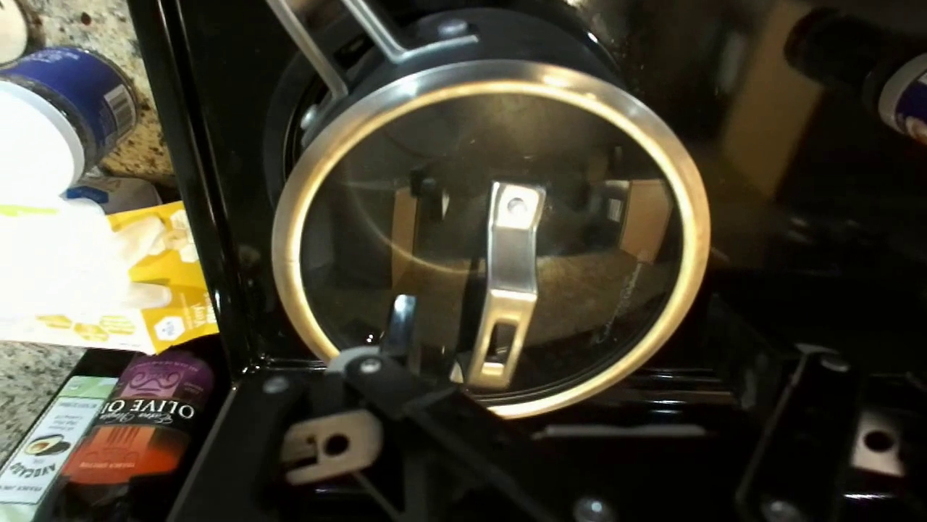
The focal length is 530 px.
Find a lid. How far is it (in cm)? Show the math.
Position in the image: (40, 142)
Edges: (42, 98), (42, 199)
Span in the image = 199 - 98 = 101 px
Real span ~ 5.8 cm
Depth = focal length * real span / span in the image = 530 * 5.8 / 101 = 30.4 cm
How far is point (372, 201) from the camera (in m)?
0.293
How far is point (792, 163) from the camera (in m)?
0.344
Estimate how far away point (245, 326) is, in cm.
39.8
